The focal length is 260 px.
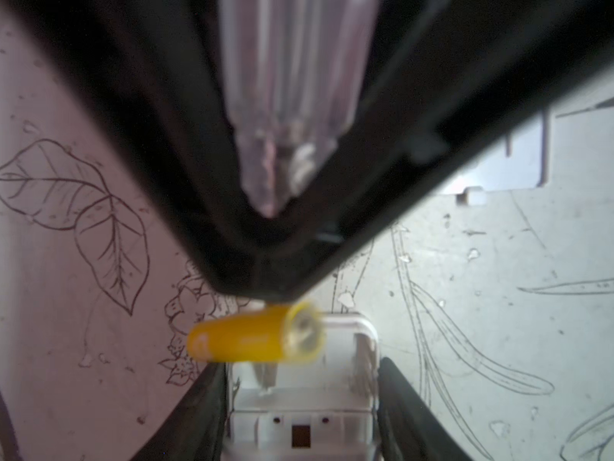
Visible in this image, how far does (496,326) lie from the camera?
0.315 feet

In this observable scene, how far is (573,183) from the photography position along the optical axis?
0.294 feet

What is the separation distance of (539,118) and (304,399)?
11.7cm

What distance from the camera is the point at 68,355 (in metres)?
0.097

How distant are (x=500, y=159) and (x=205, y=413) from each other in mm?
116

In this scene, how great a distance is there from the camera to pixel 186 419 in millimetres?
66

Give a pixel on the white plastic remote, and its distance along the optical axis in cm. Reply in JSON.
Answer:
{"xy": [298, 415], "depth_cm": 8.6}

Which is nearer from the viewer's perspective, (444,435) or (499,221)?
(444,435)

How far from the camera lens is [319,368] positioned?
0.096 meters

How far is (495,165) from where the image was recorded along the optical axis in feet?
0.286

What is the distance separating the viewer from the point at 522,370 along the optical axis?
0.322ft

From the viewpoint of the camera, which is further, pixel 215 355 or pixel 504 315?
pixel 504 315

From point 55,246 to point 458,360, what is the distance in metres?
0.152

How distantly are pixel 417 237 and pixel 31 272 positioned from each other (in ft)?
0.461

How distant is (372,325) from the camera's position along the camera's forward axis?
0.096 metres

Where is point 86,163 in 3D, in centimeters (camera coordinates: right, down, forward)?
(-7.7, -2.2, 8.8)

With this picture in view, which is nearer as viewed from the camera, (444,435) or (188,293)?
(444,435)

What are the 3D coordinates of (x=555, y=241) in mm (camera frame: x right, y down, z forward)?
(86, 3, 92)
